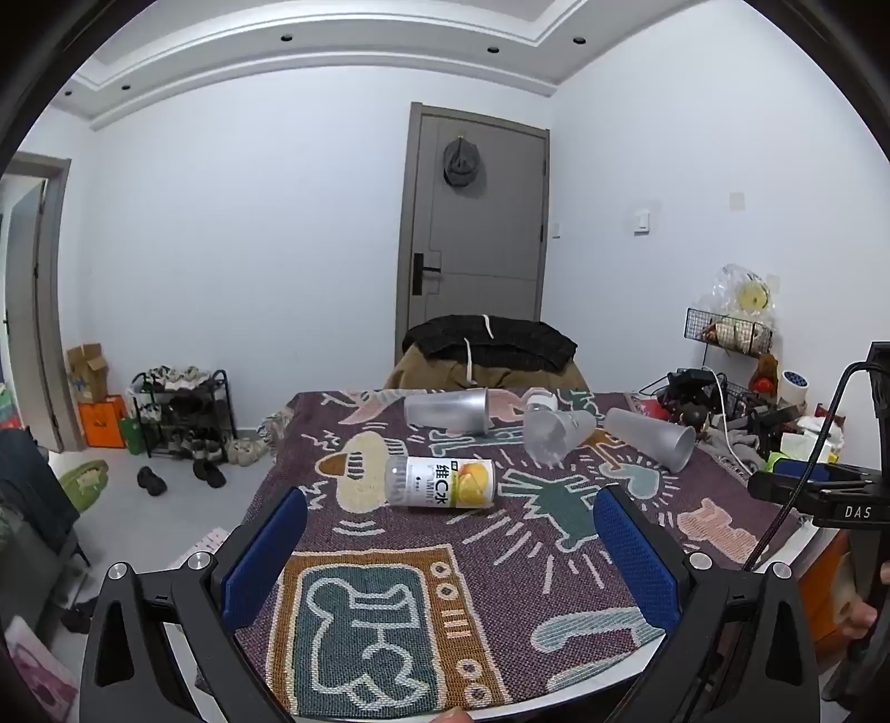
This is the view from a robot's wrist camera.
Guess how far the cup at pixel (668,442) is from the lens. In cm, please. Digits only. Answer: 48.7
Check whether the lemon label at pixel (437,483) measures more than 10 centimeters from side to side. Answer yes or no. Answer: No
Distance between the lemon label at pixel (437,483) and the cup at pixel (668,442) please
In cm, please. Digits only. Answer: 39.8
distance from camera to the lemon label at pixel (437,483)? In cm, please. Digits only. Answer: 38.8
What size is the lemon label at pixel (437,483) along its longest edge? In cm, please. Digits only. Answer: 10.3
